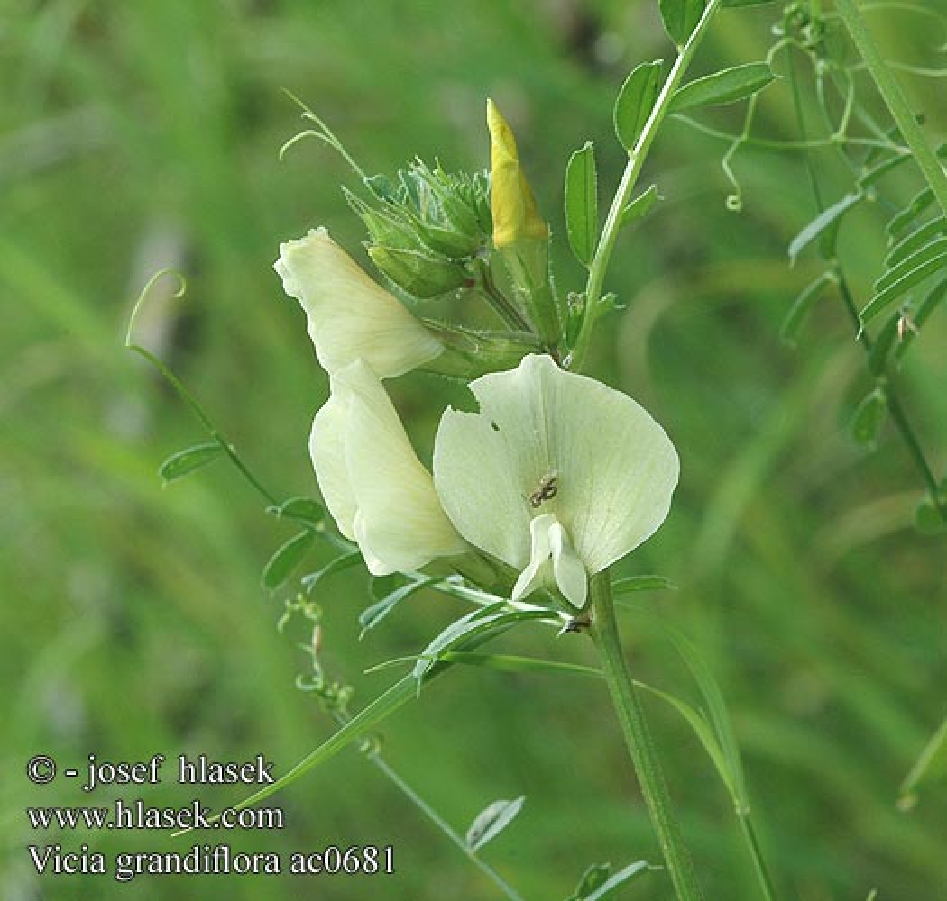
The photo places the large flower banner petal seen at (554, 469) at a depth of 23.6 cm.
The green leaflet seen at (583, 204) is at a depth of 23.7 cm.
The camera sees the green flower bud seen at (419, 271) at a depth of 24.1 cm.
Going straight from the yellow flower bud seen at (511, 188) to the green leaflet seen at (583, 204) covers 0.7 cm.
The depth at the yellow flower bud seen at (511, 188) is 23.6 cm.
